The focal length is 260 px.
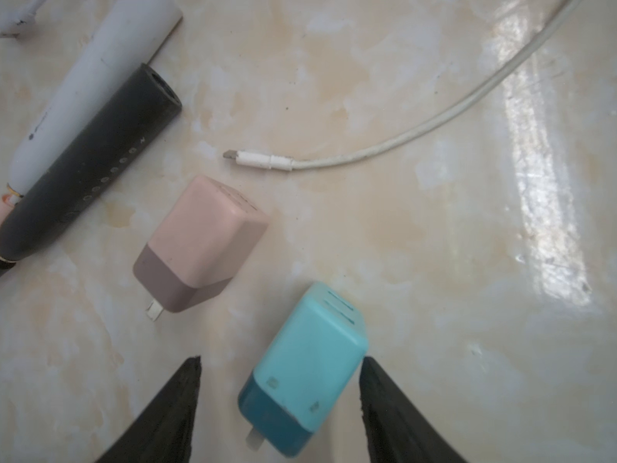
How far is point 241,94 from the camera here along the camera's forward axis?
5.06 inches

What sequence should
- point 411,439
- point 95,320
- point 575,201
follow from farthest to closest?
1. point 95,320
2. point 575,201
3. point 411,439

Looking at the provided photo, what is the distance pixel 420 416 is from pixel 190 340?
109 mm

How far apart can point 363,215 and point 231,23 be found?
0.115m

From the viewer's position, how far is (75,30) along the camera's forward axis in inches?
5.76

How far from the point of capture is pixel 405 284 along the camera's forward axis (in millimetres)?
117

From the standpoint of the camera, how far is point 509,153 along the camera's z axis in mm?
112

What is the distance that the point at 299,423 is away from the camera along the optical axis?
78 mm

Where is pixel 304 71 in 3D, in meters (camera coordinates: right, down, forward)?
(-0.003, -0.072, 0.124)

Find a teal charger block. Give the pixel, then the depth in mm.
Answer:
(307,360), 81 mm

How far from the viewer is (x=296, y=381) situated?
0.080 meters

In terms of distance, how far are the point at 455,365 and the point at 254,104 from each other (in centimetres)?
14.1

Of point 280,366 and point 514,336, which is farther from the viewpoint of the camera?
point 514,336

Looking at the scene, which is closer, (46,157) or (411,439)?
(411,439)

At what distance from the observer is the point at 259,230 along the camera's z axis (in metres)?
0.114

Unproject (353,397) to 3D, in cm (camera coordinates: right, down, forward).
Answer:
(1.9, 6.9, 11.9)

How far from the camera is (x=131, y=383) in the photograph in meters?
0.137

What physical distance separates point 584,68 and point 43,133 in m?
0.245
